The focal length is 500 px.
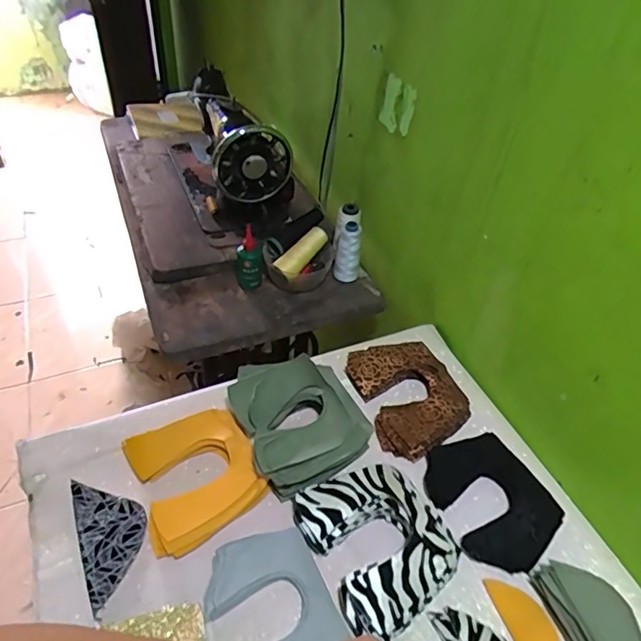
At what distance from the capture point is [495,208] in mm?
640

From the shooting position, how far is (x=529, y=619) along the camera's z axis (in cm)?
53.7

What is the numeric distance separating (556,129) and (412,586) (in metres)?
0.499

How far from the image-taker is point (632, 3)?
0.421 m

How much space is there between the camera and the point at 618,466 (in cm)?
56.5

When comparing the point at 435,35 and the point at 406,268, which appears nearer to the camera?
the point at 435,35

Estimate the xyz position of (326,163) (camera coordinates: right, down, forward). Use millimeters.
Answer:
(13, -321, 1009)

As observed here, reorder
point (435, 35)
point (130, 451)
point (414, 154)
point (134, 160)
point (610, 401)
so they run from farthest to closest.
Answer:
1. point (134, 160)
2. point (414, 154)
3. point (435, 35)
4. point (130, 451)
5. point (610, 401)

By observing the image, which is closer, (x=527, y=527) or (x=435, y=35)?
(x=527, y=527)

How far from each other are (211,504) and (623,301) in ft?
1.625

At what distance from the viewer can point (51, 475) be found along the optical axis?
61.5 centimetres

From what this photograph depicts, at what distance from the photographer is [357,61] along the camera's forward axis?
84.0 centimetres

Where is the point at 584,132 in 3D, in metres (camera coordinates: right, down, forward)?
(0.267, -0.191, 0.498)

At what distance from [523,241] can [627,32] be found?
0.773 feet

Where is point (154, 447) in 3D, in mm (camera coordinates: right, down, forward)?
(-203, 155, 624)

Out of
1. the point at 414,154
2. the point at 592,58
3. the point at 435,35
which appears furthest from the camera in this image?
the point at 414,154

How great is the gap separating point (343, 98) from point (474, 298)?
17.80 inches

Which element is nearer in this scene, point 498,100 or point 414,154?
point 498,100

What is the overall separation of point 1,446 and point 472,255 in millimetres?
1361

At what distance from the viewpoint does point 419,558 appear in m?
0.534

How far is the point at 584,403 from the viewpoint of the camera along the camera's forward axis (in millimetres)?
589

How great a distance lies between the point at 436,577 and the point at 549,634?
0.421ft

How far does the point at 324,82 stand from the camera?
992 millimetres
